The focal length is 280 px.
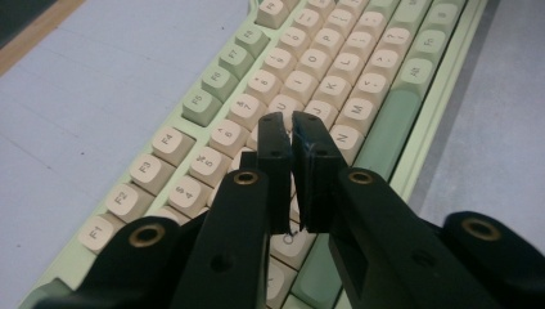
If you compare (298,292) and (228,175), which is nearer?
(228,175)

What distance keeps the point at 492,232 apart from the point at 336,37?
143 mm

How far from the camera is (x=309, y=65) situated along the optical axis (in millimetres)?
165

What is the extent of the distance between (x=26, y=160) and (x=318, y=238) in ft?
0.794

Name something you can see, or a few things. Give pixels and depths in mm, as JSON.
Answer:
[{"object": "keyboard", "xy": [334, 63], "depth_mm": 163}]

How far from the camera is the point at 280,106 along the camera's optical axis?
0.511ft

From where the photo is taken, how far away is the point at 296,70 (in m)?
0.167

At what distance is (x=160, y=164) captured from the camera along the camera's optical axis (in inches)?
5.77

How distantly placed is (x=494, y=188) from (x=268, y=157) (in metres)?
0.131

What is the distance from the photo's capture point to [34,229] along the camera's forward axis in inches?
7.47

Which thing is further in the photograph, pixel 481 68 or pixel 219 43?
pixel 219 43

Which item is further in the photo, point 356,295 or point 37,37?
point 37,37

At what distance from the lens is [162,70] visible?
0.787ft

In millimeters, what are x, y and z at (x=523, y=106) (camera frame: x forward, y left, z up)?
(159, -144, 28)

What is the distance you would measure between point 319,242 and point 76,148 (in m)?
0.204

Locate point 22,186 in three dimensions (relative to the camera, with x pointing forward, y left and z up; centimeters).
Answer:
(21.1, 19.1, -2.4)

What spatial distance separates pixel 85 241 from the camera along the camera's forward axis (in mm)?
133

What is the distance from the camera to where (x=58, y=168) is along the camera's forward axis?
8.34 inches
